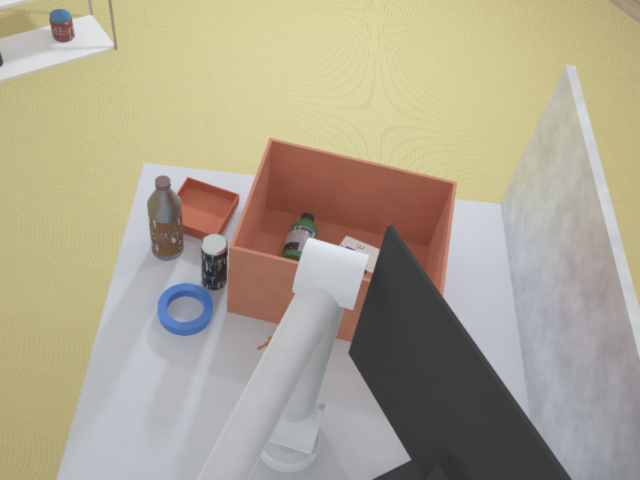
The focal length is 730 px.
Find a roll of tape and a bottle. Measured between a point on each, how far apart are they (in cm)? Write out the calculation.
Roll of tape: at (190, 325), depth ≈ 144.3 cm
Bottle: at (165, 221), depth ≈ 145.5 cm
Gap in the image plane ≈ 21.3 cm
Depth gap = 145.5 − 144.3 = 1.2 cm
Straight-line distance = √(gap in the image plane² + depth gap²) = √(21.3² + 1.2²) = 21.3 cm
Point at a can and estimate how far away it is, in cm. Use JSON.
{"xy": [214, 261], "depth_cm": 144.1}
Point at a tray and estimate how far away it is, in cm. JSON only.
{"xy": [205, 208], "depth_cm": 165.7}
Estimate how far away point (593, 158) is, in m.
1.297
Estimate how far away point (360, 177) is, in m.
1.539
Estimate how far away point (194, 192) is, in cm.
168.2
